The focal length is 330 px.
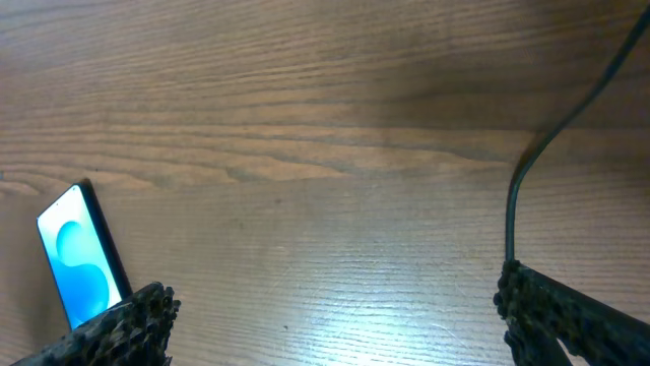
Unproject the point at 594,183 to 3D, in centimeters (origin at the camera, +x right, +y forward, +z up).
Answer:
(16.1, 19.2, -0.1)

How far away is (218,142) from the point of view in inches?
11.02

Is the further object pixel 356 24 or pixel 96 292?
pixel 96 292

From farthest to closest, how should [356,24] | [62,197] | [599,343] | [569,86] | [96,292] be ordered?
1. [62,197]
2. [96,292]
3. [356,24]
4. [569,86]
5. [599,343]

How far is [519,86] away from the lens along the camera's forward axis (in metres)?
0.209

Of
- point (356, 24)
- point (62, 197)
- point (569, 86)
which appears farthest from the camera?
point (62, 197)

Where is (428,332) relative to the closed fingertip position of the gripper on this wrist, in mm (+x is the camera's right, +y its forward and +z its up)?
(70, 120, -65)

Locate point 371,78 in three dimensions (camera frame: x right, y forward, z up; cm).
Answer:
(3.6, 24.2, 7.5)

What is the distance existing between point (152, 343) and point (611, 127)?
250 millimetres

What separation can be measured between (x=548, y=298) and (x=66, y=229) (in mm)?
388

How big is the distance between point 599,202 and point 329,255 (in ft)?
0.557

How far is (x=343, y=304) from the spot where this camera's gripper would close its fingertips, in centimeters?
15.0

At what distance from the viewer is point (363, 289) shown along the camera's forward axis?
0.231 m

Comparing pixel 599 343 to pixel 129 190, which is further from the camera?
pixel 129 190

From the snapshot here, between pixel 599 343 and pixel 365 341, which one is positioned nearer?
pixel 599 343

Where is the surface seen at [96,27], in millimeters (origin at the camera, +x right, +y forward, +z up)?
(-235, 341, 160)

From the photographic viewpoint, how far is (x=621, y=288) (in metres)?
0.184

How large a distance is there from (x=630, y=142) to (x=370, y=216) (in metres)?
0.158

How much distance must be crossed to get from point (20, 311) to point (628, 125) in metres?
0.544

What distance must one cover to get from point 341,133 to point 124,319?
0.194m

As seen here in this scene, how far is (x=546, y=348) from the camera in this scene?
72 millimetres

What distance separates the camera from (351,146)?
242 millimetres

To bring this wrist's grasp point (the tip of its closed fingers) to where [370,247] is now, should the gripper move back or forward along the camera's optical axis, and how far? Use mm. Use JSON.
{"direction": "forward", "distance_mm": 137}

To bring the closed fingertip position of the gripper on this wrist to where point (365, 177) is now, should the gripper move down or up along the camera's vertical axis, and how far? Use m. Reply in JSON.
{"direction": "up", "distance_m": 0.038}

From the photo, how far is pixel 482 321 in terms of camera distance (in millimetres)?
205

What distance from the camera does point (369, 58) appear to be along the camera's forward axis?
243 mm

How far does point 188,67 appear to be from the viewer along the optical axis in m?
0.297
